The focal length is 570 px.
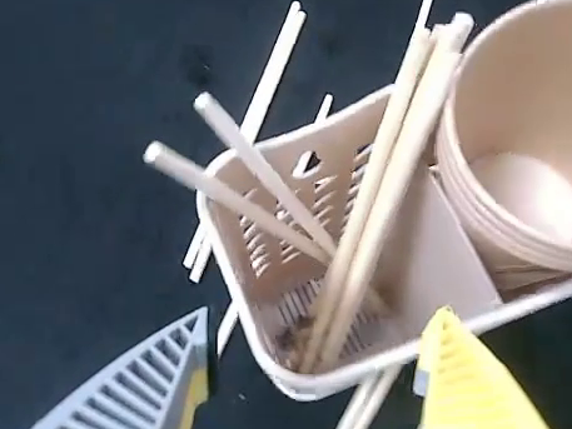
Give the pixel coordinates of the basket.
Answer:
(406, 268)

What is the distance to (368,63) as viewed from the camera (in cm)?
38.5

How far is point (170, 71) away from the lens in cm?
38.0

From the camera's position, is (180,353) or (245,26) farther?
(245,26)

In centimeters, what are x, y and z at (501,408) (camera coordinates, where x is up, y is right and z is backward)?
(-3.3, 3.7, -10.0)

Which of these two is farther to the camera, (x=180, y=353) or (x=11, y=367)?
(x=11, y=367)

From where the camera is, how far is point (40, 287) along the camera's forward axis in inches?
12.77

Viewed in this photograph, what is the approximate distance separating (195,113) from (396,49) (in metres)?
0.139

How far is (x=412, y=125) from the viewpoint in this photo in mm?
182

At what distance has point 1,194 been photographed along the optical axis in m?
0.345

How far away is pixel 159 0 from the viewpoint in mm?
401

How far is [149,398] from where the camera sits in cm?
10.2

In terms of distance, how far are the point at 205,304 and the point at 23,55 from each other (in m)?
0.217

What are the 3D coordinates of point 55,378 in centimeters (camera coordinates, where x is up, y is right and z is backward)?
(-9.1, -12.8, -30.6)

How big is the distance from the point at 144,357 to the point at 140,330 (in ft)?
0.701

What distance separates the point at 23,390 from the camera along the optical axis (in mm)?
303

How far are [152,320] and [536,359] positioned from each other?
0.212 meters
